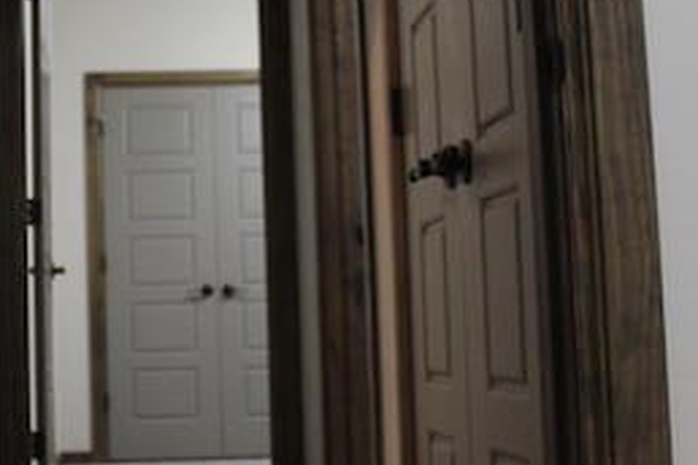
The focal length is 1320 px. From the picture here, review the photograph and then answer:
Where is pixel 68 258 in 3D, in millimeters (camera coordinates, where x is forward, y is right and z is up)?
(7008, -1499, -143)

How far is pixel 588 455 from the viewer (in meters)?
1.43

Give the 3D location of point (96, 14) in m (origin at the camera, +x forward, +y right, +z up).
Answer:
(7.03, -1.37, 1.18)

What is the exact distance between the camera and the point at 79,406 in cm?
691

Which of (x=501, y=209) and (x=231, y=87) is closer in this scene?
(x=501, y=209)

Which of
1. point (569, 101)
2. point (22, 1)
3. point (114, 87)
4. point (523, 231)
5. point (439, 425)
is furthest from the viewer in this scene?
point (114, 87)

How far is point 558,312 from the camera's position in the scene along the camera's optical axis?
148cm

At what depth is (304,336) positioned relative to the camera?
409 centimetres

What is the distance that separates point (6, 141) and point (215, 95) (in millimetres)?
3301

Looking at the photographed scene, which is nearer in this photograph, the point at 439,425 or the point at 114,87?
the point at 439,425

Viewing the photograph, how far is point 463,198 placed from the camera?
207 cm

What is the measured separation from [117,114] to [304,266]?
11.0ft

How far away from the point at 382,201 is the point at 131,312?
4.44 metres

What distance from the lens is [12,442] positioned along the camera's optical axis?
12.9 ft

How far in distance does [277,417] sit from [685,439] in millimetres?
2829

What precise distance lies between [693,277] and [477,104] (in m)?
0.59

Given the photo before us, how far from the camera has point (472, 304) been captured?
81.0 inches

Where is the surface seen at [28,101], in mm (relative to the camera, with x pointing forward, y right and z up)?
(4164, -1030, 421)

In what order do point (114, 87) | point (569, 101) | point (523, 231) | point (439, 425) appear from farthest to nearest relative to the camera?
point (114, 87)
point (439, 425)
point (523, 231)
point (569, 101)

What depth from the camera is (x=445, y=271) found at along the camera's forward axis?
226cm

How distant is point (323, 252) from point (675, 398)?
2.25m

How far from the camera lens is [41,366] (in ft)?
14.3
